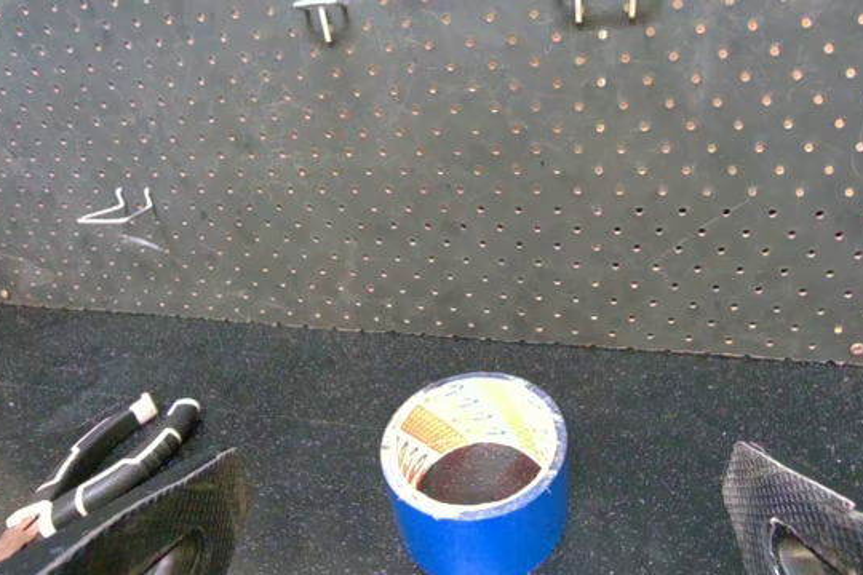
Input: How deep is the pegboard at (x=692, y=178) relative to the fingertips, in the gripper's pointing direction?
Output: 23.7cm
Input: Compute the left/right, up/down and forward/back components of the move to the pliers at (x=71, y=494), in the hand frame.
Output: 23.8cm to the left, 16.7cm down, 12.7cm forward
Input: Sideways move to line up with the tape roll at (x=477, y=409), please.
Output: 0.8cm to the left
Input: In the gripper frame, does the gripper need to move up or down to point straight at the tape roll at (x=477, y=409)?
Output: down
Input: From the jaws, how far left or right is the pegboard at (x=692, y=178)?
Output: 11.9cm to the right
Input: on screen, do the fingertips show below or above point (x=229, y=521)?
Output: above
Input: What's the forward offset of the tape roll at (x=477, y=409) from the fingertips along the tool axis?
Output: 14.9cm
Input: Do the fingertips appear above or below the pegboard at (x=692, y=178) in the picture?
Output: below
